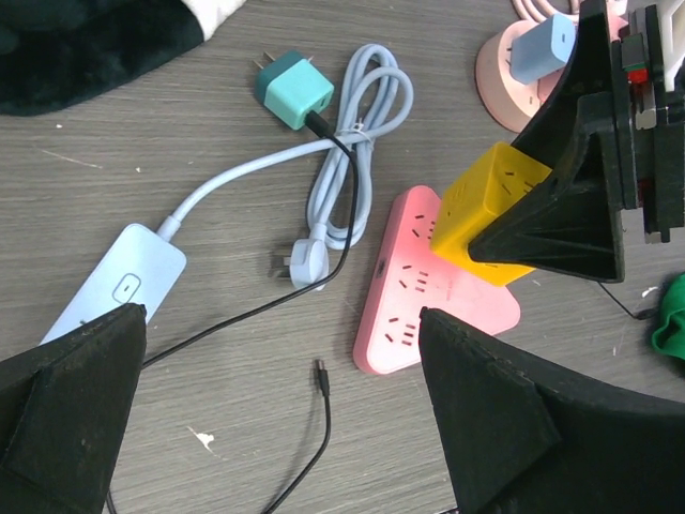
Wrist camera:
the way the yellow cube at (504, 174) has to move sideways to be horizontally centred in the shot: left.
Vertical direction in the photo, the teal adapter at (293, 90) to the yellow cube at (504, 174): down.
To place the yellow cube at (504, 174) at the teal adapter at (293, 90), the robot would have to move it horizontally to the left in the image.
